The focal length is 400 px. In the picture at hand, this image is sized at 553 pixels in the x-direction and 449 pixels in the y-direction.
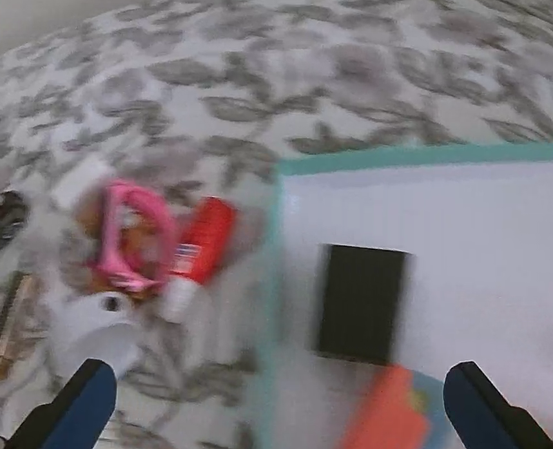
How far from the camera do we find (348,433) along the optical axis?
15.5 cm

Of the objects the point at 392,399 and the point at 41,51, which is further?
the point at 41,51

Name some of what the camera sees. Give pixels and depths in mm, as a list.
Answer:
- black box (363, 302): 172 mm

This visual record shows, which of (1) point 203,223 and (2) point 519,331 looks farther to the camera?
(1) point 203,223

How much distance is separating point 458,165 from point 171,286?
17.7 cm

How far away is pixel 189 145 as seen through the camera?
285 mm

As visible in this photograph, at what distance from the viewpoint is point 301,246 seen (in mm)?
223

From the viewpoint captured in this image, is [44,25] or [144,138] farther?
[44,25]

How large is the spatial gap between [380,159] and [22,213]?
0.923 feet

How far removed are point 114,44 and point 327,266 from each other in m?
0.383

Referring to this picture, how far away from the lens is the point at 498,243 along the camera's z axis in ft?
0.648

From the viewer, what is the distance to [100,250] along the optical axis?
20.7cm

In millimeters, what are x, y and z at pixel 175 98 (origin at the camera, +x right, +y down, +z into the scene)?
(-85, -107, 318)

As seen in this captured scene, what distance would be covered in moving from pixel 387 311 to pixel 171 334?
122mm

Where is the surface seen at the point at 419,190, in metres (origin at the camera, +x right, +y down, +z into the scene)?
(0.084, -0.021, 0.223)

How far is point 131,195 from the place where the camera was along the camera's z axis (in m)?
0.225

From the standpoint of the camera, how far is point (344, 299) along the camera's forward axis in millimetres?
175

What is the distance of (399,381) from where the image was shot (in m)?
0.156
